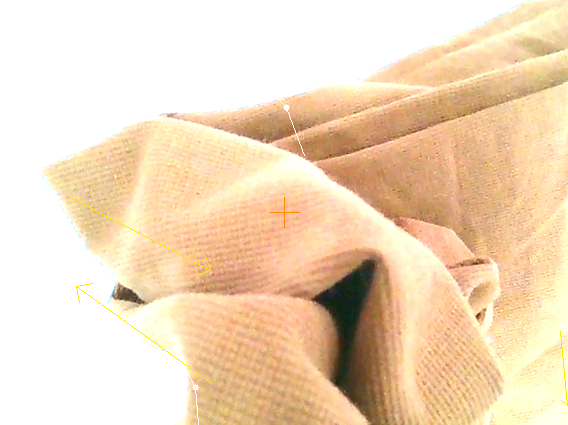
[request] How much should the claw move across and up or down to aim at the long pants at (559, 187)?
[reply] 83 mm to the right, 18 mm up
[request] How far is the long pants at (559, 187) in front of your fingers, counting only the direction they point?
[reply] Around 81 mm
